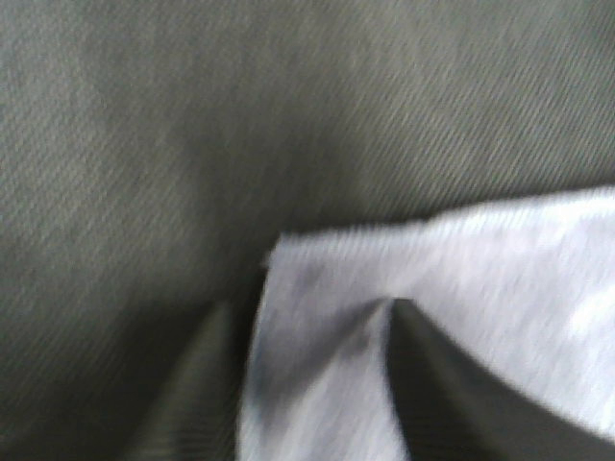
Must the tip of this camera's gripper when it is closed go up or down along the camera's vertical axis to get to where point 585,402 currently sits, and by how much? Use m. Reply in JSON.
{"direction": "down", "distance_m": 0.028}

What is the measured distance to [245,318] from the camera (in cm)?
13.2

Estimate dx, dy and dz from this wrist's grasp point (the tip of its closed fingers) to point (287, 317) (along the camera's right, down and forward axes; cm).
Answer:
(-0.5, -0.1, 1.3)

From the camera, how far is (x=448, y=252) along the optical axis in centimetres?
14.4

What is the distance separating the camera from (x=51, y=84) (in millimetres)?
128

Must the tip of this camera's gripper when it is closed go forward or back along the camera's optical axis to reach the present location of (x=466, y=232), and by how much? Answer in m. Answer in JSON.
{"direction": "forward", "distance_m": 0.025}

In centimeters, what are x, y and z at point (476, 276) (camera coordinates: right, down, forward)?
(5.2, 2.0, 14.5)

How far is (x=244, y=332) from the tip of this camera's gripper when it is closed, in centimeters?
2.0

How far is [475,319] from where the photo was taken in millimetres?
144

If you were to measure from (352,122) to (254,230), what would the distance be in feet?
0.145

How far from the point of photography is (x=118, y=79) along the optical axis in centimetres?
13.2

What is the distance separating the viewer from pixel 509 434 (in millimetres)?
64

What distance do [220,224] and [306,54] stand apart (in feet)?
0.187

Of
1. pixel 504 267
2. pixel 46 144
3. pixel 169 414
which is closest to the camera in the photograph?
pixel 169 414

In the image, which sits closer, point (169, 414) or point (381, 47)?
point (169, 414)

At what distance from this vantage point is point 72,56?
13.0cm

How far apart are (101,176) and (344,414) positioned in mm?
93

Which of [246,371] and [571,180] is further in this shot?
[571,180]

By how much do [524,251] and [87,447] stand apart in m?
0.131

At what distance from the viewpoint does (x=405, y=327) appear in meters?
0.108

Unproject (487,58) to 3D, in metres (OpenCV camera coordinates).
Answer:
(0.059, -0.049, 0.155)

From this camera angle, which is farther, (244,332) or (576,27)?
(576,27)

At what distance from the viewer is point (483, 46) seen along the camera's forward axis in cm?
15.5

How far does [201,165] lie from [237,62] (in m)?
0.032

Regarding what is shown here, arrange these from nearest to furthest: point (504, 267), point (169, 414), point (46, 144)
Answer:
point (169, 414) < point (46, 144) < point (504, 267)

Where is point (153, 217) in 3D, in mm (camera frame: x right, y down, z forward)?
(-42, 2, 130)

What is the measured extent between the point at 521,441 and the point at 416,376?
1.57 inches
